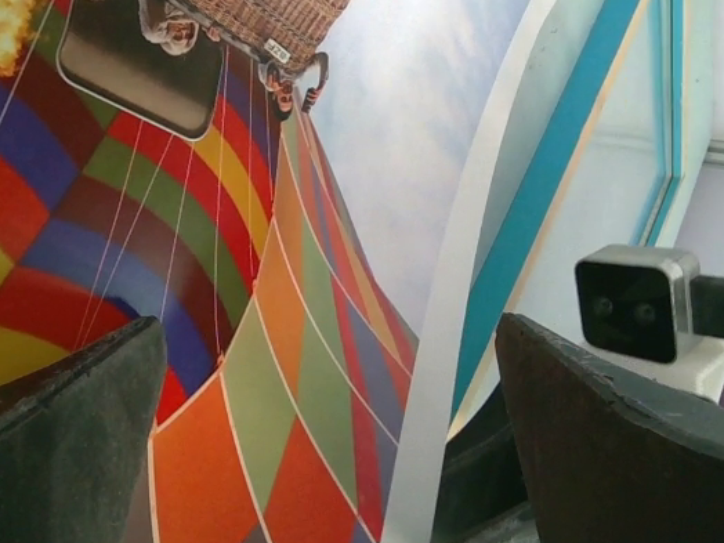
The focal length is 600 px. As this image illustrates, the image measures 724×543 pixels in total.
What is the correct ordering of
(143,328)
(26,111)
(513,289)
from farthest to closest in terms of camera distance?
(513,289), (143,328), (26,111)

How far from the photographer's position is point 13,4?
0.347 ft

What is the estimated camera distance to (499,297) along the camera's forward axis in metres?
0.315

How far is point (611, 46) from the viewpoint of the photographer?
0.354 m

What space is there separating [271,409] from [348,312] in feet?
0.153

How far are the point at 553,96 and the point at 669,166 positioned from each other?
36.1 centimetres

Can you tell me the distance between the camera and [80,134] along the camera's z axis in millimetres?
123

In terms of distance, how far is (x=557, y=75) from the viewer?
0.339 m

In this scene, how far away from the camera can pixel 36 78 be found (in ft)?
0.369

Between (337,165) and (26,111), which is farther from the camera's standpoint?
(337,165)

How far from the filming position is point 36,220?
0.395 ft

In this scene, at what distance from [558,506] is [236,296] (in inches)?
4.03

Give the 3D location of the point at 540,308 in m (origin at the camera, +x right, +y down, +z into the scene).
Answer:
(0.126, 0.026, 0.430)

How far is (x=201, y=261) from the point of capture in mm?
159

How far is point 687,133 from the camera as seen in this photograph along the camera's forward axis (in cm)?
71.3

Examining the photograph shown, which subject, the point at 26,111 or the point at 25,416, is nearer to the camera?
the point at 25,416

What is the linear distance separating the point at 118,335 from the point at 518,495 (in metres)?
0.165

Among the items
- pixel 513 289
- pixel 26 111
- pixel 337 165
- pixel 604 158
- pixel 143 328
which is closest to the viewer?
pixel 26 111

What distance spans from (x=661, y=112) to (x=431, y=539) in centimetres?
50.2

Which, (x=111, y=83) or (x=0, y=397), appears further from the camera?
(x=111, y=83)

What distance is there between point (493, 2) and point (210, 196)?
164mm

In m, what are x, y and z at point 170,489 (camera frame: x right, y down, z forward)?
(-0.056, 0.064, 0.171)

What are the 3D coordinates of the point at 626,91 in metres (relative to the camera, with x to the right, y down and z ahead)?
(0.198, -0.135, 0.452)
